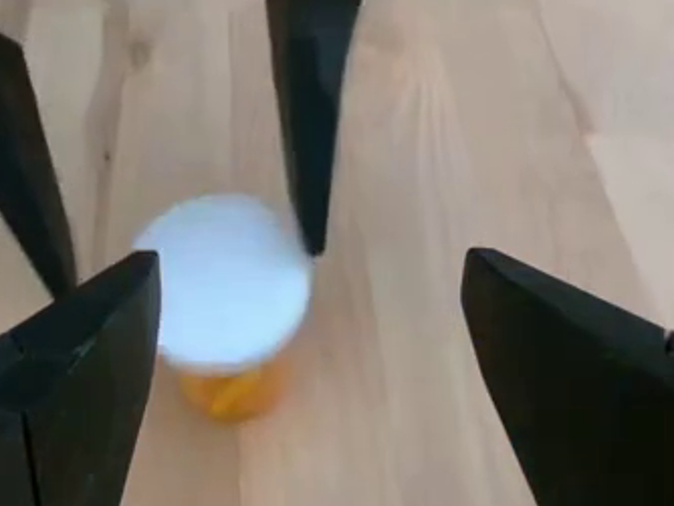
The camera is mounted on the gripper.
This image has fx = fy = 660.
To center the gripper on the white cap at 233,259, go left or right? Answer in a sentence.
Relative to my fingers, the white cap at 233,259 is on my left.

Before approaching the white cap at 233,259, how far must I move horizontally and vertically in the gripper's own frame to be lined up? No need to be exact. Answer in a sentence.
In the end effector's frame, pointing the fingers straight at the white cap at 233,259 calls for a shift of 1 centimeter to the left and 2 centimeters down.

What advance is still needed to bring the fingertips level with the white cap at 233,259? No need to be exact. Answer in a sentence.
Projected onto the approach axis, the distance from the fingertips to the white cap at 233,259 comes to 4 centimeters.

